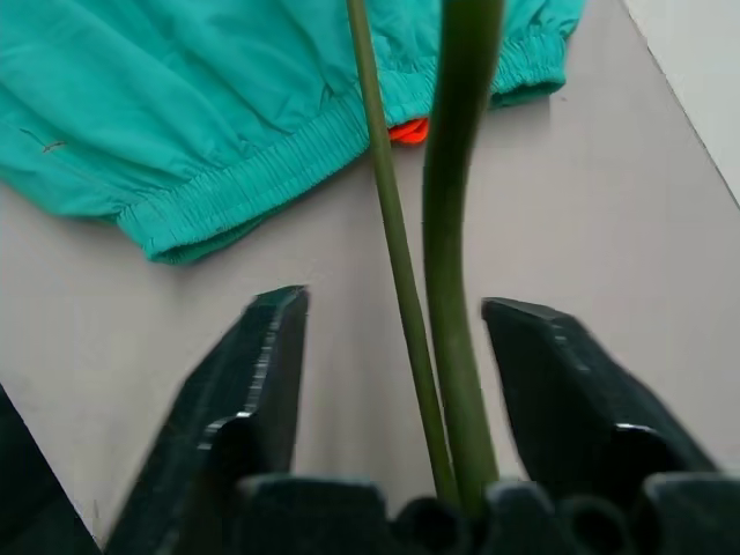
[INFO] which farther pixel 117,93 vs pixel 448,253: pixel 117,93
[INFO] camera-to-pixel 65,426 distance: 17 centimeters
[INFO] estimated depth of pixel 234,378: 6 centimeters
